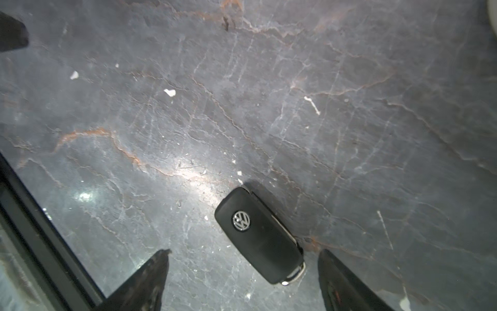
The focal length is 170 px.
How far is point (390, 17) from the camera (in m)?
0.11
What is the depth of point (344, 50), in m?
0.12
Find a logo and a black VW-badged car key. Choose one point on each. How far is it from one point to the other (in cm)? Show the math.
Logo: pixel (240, 217), depth ≈ 11.8 cm
Black VW-badged car key: pixel (264, 242), depth ≈ 11.3 cm
Gap across the image ≈ 2.1 cm
Depth gap = 11.8 - 11.3 = 0.5 cm
Straight-line distance = √(gap across the image² + depth gap²) = √(2.1² + 0.5²) = 2.2 cm
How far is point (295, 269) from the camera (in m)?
0.11
